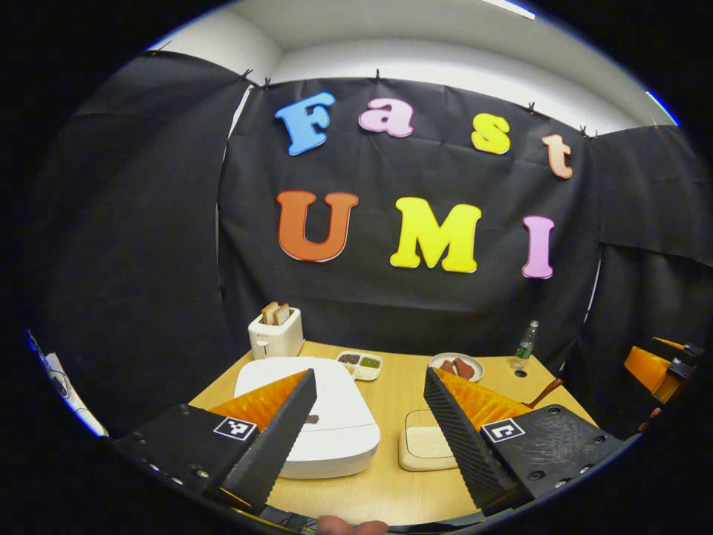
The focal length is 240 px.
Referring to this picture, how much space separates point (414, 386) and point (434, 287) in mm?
430

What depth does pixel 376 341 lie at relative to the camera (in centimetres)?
92.0

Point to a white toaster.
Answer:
(275,334)

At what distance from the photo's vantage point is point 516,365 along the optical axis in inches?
24.61

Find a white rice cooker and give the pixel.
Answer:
(321, 423)

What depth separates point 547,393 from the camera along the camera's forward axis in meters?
0.311

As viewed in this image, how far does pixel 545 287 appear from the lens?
2.432 ft

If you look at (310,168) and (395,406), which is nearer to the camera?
(395,406)

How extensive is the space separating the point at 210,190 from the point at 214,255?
299 mm

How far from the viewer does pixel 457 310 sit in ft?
2.799

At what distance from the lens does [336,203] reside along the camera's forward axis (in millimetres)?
864

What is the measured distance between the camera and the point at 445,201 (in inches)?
32.18

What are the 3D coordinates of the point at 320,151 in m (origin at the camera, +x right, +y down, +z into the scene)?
(-0.152, -0.521, 0.831)

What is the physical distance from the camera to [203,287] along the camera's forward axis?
0.802 meters

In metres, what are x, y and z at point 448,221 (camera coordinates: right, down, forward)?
(0.342, -0.201, 0.830)

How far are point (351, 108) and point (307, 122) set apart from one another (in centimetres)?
19.6

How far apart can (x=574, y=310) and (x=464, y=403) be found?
1.072 metres

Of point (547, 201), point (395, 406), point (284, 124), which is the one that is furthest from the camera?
point (284, 124)

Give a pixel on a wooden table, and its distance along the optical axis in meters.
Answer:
(391, 386), 0.608 meters

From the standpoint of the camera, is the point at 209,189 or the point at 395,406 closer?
the point at 395,406

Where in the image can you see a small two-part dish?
(359, 364)

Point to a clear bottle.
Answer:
[526,343]
